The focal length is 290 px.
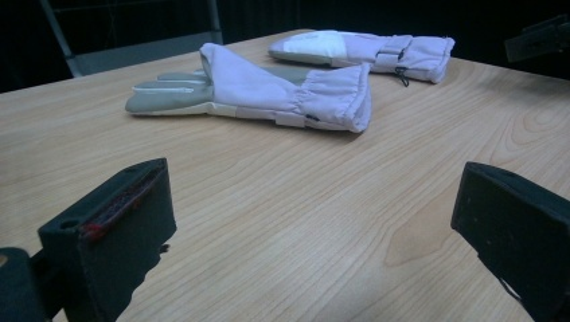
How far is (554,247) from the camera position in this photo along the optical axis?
62 millimetres

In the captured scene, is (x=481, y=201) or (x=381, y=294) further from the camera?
(x=381, y=294)

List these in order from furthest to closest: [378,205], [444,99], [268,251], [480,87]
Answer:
[480,87] → [444,99] → [378,205] → [268,251]

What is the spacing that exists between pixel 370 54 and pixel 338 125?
0.583ft

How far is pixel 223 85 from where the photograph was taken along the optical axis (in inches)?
10.84

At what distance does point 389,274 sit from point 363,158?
0.102m

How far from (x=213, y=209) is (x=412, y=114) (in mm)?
211

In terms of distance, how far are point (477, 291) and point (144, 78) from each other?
1.417 ft

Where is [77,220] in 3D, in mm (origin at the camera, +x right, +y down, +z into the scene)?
(-40, 11, 56)

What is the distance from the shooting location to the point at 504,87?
1.084 feet

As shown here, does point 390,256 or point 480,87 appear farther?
point 480,87

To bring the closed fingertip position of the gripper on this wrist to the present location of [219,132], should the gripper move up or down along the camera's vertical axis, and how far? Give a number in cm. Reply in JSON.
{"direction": "up", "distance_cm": 3.4}

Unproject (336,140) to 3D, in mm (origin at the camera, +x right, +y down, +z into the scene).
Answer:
(44, -18, 251)

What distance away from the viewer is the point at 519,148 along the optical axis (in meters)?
0.231

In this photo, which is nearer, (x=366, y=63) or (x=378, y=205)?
(x=378, y=205)

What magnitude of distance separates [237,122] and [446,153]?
185 mm

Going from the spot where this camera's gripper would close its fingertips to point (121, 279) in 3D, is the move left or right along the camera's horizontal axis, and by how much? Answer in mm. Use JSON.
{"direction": "left", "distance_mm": 46}

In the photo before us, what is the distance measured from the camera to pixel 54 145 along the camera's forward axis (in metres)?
0.261

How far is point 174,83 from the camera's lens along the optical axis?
31.7 centimetres

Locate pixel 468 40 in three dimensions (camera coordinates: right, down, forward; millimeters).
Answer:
(303, -200, 479)

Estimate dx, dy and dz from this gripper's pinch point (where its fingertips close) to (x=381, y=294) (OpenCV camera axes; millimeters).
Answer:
(35, 55, 22)

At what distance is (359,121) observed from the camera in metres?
0.243

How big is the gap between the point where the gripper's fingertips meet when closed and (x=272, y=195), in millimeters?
85

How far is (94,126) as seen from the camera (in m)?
0.289

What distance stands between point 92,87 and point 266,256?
36.5 cm

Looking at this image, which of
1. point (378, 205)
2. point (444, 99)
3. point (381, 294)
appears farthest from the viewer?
point (444, 99)

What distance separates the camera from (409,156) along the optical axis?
22.7 cm
